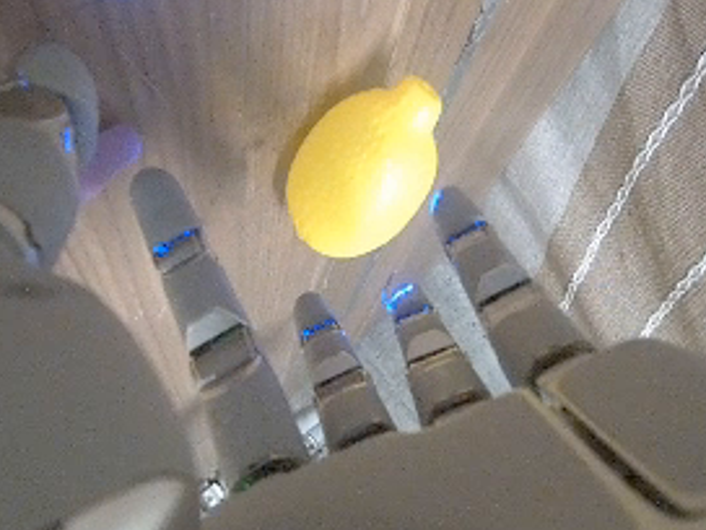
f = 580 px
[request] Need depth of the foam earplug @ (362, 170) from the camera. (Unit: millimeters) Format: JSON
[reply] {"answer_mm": 231}
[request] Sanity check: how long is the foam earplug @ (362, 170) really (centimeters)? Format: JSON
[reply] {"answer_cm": 8.0}
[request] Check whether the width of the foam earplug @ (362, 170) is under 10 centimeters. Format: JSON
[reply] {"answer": true}
